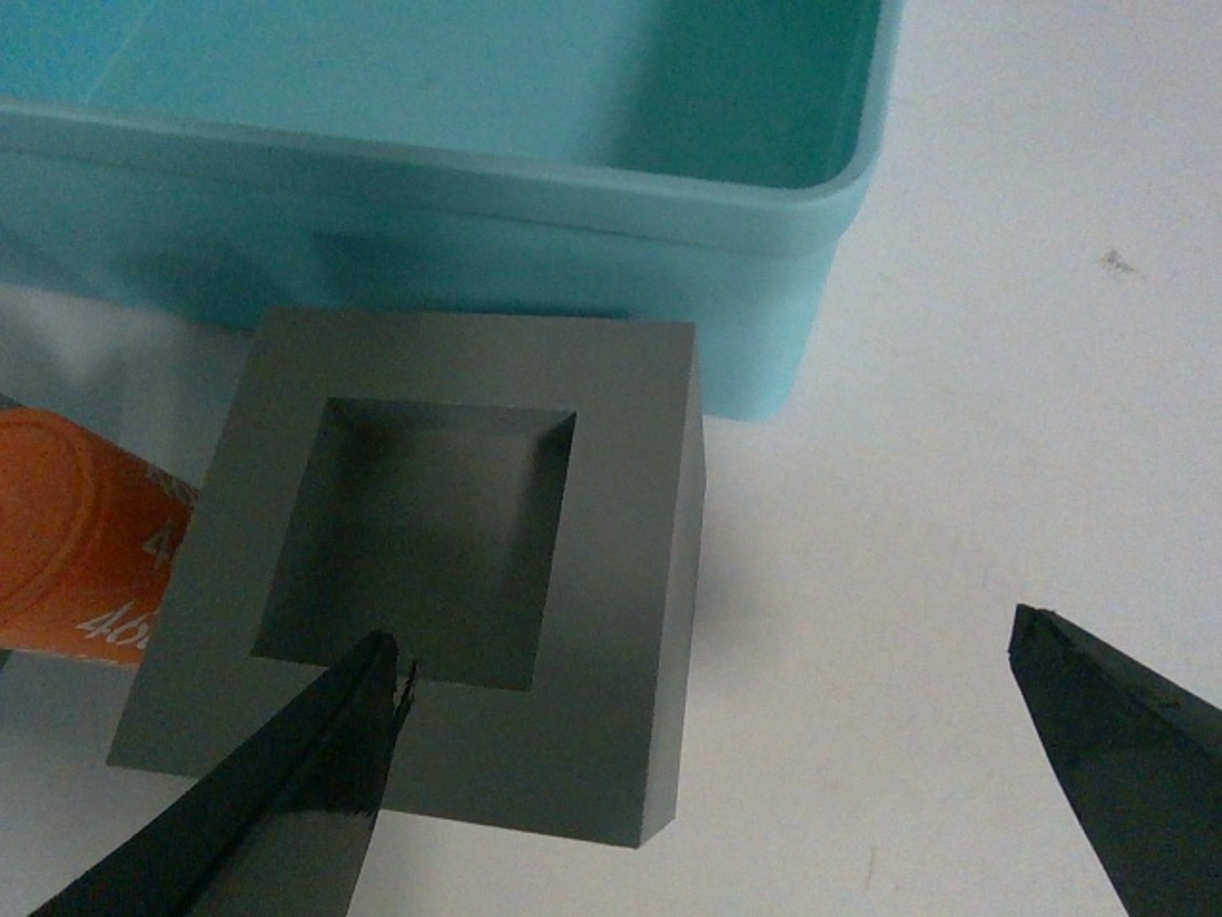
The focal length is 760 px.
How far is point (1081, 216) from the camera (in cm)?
23.6
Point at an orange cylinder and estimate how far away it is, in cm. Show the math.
Position in the image: (96, 520)
Edges: (73, 656), (100, 438)
Size in the image = √((100 − 73)² + (656 − 438)²) = 220 px
Actual size ≈ 4.6 cm
Depth = focal length × actual size / size in the image = 760 × 4.6 / 220 = 15.9 cm
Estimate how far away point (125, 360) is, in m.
0.259
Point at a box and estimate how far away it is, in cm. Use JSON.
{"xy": [218, 161], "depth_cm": 15.1}
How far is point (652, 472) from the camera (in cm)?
13.0
